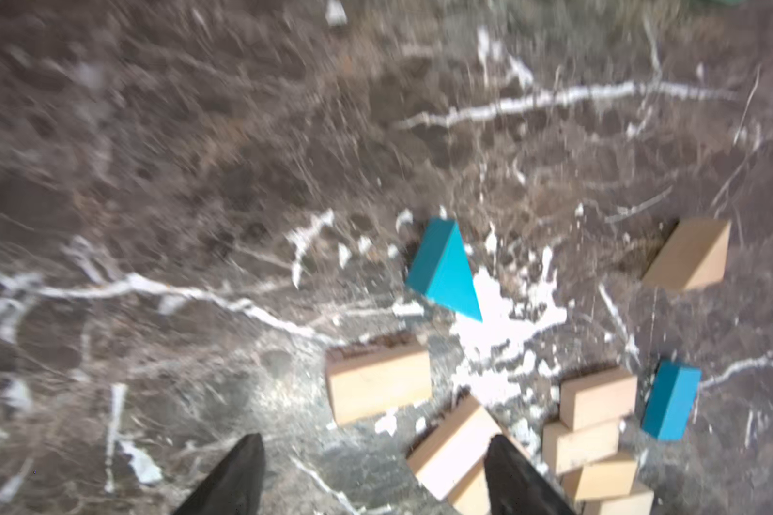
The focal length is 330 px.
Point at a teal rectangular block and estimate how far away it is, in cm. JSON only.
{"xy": [678, 379], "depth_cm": 25.9}
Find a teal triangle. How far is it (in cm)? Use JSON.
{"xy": [439, 278], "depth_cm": 16.5}
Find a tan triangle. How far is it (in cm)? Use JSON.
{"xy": [687, 265], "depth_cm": 22.7}
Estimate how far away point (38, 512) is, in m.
0.16
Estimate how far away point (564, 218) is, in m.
0.22
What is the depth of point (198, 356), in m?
0.17
